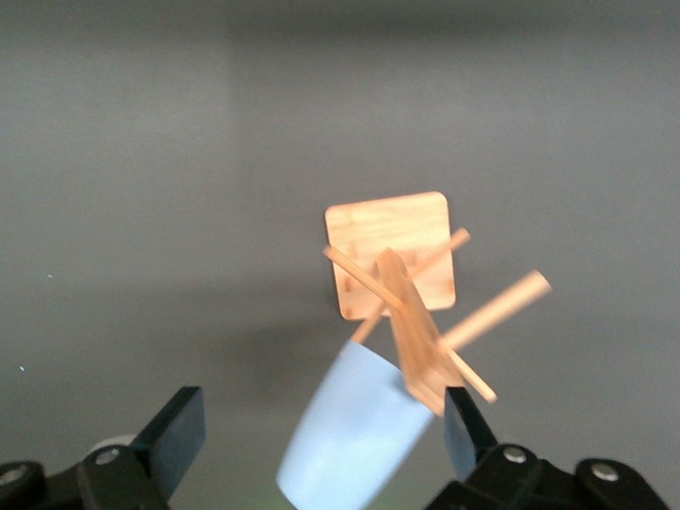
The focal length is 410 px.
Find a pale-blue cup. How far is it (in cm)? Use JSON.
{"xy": [362, 424], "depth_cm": 26.1}
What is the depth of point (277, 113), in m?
0.534
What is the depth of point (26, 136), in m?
0.543
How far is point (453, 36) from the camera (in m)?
0.513
